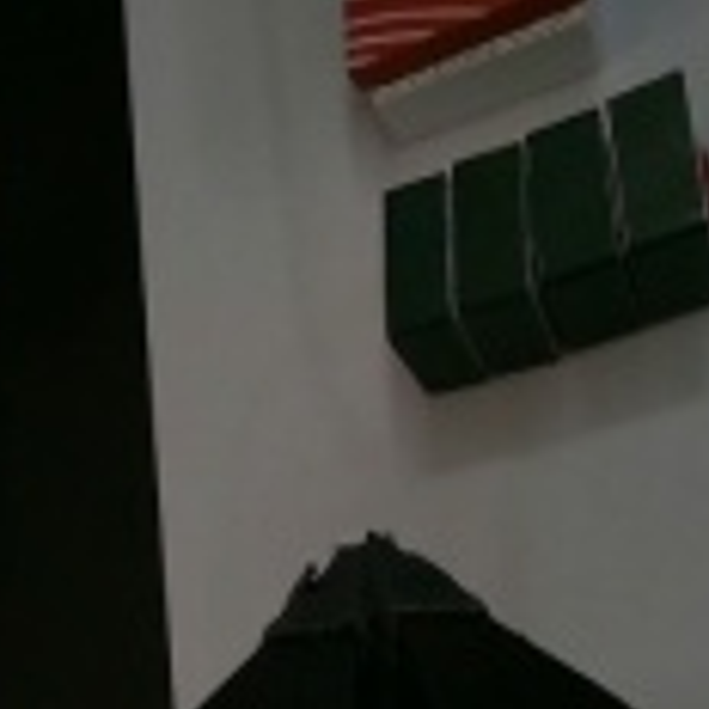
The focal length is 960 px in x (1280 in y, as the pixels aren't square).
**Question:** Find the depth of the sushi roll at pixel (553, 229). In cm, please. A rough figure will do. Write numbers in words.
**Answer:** Twenty-seven centimetres.

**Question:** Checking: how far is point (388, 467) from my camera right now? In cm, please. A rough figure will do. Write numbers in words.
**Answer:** Thirty-one centimetres.

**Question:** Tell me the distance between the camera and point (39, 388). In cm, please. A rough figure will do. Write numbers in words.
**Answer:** Thirty-nine centimetres.

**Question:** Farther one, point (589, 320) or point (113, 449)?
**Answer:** Point (113, 449).

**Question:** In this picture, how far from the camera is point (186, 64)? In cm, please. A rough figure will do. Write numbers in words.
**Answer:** Forty-one centimetres.

